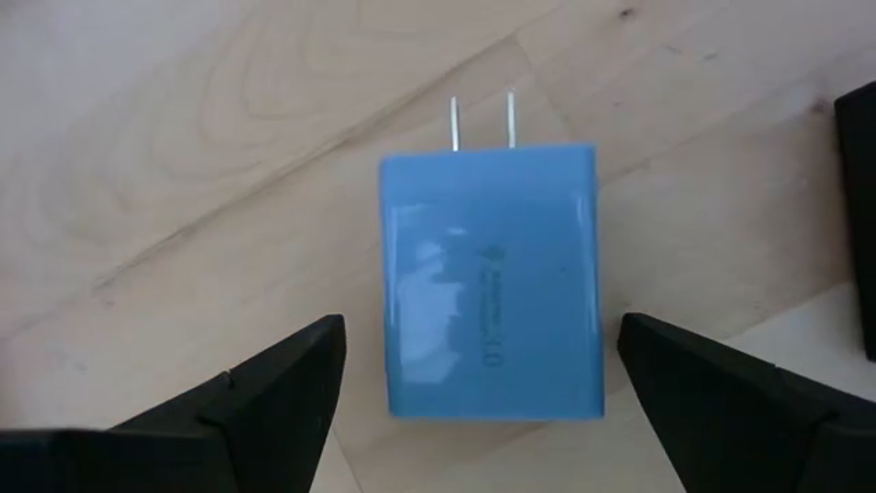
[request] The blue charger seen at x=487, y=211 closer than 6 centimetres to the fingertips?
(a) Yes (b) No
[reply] a
